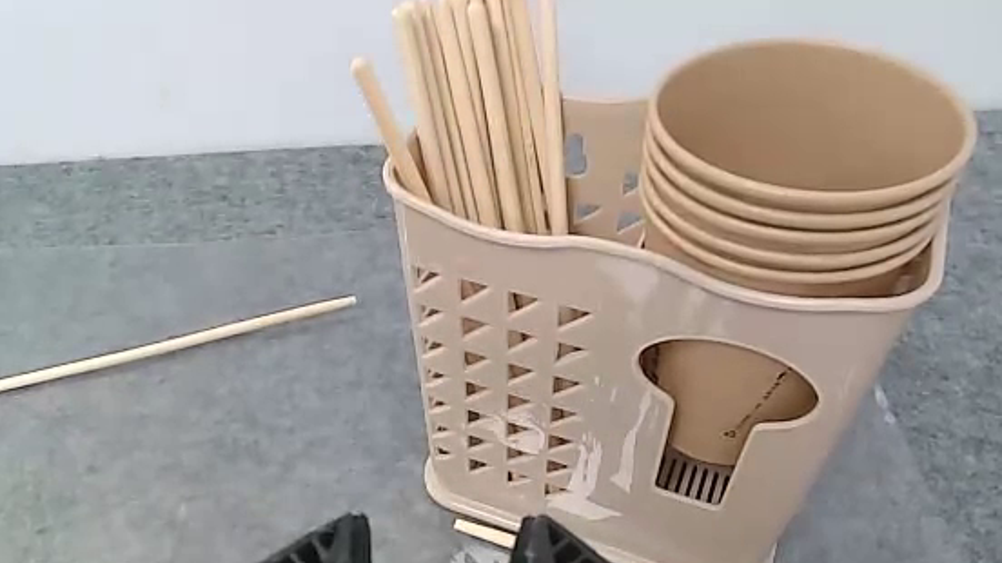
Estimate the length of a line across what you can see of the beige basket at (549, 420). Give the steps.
Real span ≈ 13.5 cm
Opposite edges: (401, 248), (845, 424)
Span in the image = √((845 − 401)² + (424 − 248)²) = 478 px
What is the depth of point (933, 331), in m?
0.39
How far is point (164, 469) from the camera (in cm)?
36.6
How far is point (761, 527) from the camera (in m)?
0.28
